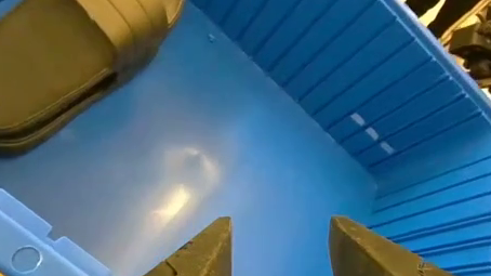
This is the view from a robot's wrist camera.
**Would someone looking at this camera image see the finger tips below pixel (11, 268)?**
No.

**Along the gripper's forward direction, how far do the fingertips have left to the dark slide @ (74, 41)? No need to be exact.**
21 cm.

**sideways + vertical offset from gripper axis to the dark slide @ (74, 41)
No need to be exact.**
Left: 16 cm / up: 6 cm.

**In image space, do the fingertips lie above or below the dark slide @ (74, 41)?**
Below.

